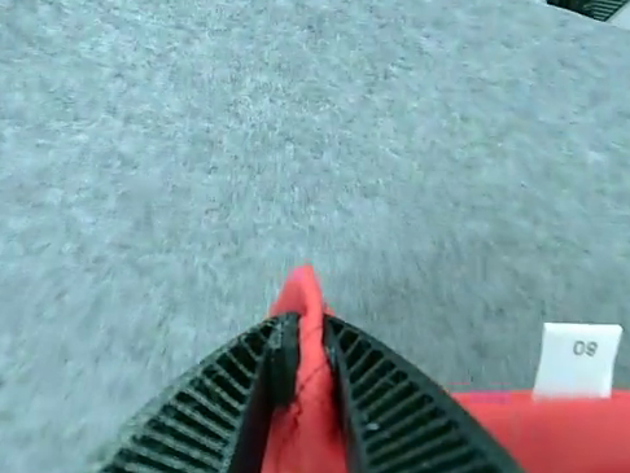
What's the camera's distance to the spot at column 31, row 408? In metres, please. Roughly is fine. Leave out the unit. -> 0.23
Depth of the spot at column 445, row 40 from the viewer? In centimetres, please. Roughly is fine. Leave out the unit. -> 33
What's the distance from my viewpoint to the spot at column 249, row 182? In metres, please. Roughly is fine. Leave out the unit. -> 0.27
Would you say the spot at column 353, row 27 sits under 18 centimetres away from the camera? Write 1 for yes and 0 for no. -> 0
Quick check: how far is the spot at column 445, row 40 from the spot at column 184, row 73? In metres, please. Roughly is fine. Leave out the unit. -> 0.15
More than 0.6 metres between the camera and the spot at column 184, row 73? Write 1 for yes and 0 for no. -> 0
